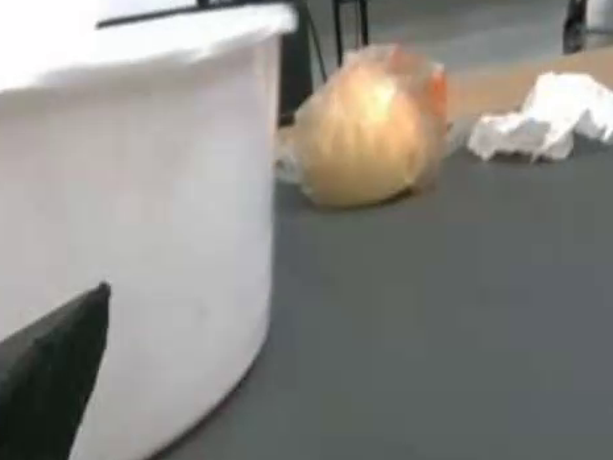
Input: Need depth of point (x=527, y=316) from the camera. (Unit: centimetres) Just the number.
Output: 24.6
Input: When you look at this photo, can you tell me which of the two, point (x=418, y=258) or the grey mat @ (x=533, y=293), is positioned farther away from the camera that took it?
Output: point (x=418, y=258)
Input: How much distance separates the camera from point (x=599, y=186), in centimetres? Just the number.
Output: 36.6
